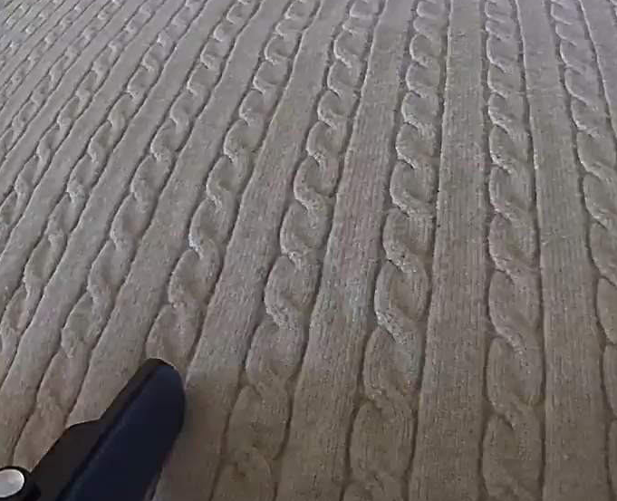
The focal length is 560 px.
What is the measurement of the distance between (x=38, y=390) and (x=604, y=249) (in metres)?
0.135

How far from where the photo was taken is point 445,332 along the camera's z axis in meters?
0.110

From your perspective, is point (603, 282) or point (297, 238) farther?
point (297, 238)

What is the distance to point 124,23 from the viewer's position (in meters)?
0.249

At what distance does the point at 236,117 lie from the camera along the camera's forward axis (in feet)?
0.577

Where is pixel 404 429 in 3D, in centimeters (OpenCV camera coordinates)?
(1.7, 3.3, 9.9)

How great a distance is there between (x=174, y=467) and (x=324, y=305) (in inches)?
1.86

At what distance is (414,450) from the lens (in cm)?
9.6

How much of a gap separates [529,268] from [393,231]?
0.033 meters

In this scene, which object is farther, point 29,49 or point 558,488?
point 29,49

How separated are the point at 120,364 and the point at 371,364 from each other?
57 millimetres

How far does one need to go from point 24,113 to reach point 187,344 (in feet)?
0.497

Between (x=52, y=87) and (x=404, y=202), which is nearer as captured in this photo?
(x=404, y=202)

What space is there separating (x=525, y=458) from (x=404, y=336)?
0.115 ft

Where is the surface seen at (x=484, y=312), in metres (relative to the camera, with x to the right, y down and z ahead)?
(0.036, 0.013, 0.111)

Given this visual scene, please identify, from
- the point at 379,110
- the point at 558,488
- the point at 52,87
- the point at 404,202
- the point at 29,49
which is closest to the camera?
the point at 558,488

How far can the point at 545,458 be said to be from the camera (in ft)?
0.291

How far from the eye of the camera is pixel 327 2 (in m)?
0.222

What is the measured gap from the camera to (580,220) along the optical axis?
0.394 feet

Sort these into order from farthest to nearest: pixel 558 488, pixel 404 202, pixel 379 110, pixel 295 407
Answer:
1. pixel 379 110
2. pixel 404 202
3. pixel 295 407
4. pixel 558 488

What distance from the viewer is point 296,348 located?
0.115 metres

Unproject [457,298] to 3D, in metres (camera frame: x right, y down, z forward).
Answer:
(0.031, 0.010, 0.115)

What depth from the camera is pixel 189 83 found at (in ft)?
0.642
